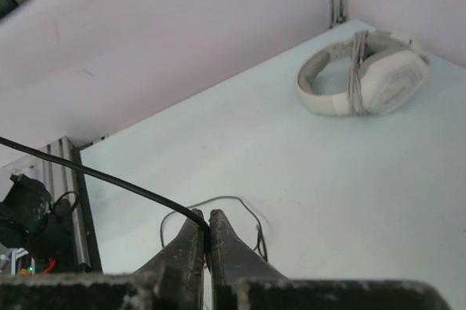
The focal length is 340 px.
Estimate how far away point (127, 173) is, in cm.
65.3
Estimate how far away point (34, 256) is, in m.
0.536
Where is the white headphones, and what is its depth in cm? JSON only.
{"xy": [388, 75], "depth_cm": 51.1}
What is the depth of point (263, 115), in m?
0.653
